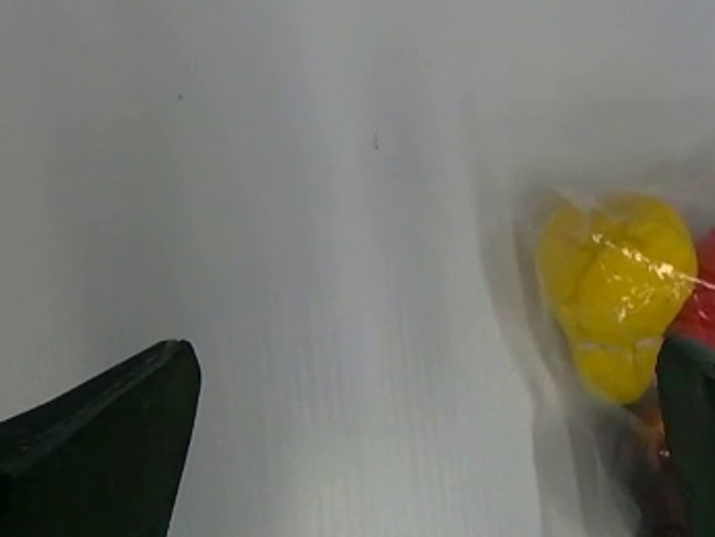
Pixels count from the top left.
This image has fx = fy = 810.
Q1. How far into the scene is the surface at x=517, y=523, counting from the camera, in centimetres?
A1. Its depth is about 35 cm.

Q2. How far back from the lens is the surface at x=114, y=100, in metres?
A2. Maybe 0.35 m.

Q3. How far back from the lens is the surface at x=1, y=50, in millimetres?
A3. It's 344 mm away.

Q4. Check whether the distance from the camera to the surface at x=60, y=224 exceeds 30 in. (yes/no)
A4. No

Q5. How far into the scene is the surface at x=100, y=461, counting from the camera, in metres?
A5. It's roughly 0.11 m from the lens.

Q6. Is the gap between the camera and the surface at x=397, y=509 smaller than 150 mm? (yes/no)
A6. No

